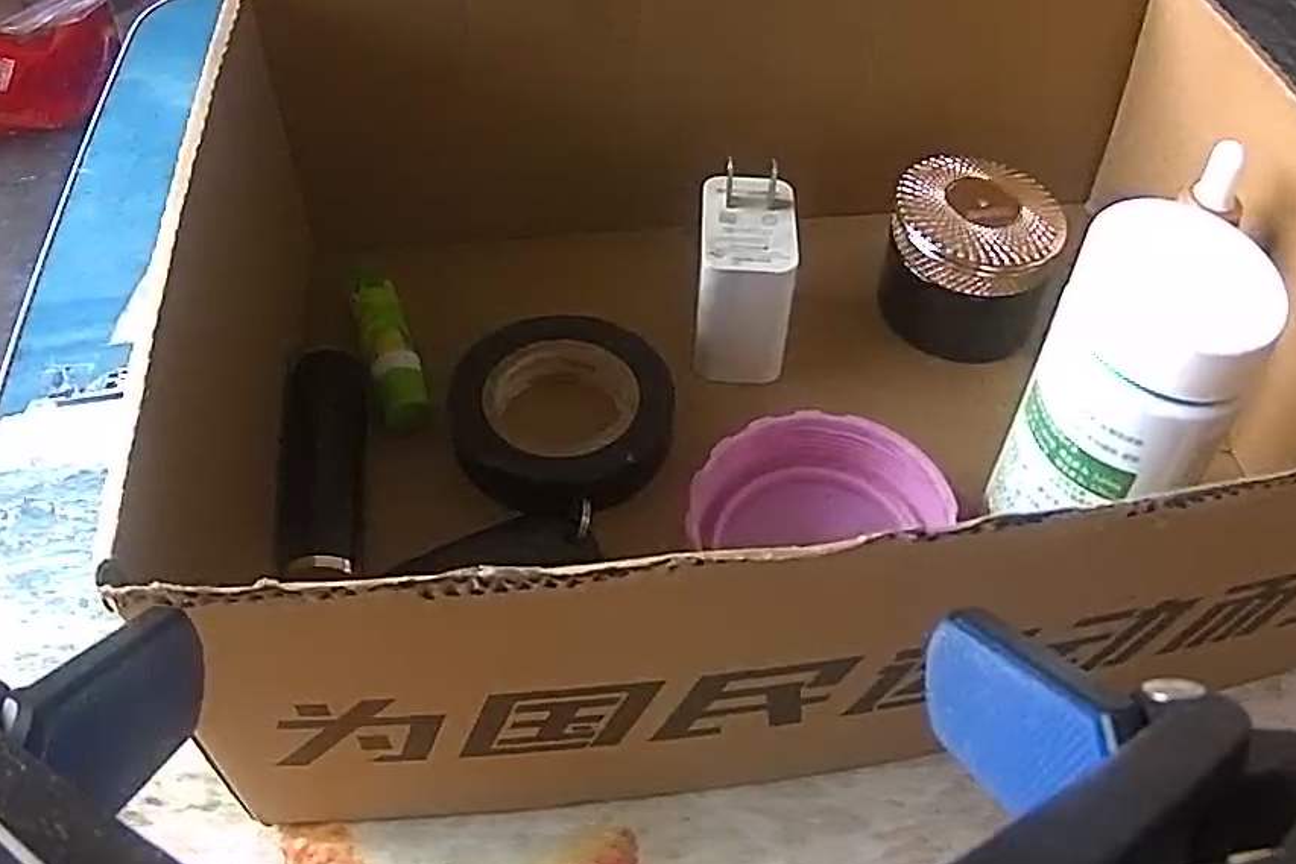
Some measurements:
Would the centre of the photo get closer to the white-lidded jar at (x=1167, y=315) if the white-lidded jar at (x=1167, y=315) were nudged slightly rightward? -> no
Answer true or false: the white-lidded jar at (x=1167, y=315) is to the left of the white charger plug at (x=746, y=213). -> false
